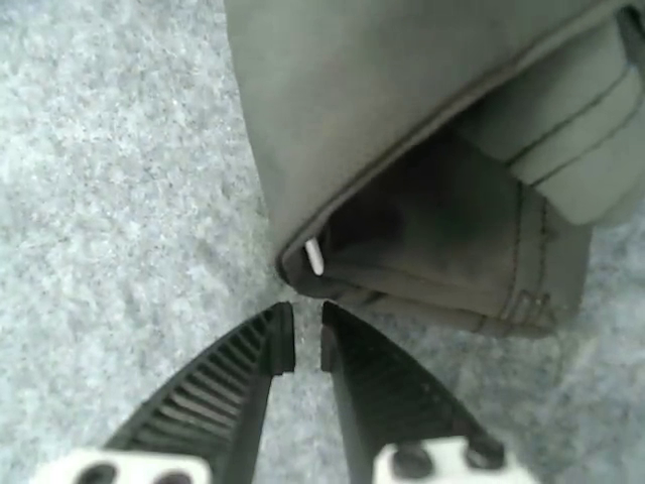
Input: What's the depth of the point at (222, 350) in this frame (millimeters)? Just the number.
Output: 105
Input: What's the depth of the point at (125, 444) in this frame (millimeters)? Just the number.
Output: 80
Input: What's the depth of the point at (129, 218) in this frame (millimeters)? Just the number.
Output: 130
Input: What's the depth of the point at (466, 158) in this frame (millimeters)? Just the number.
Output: 114
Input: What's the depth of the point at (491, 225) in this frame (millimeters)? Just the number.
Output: 115
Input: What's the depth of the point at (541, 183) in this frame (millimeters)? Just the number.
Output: 91
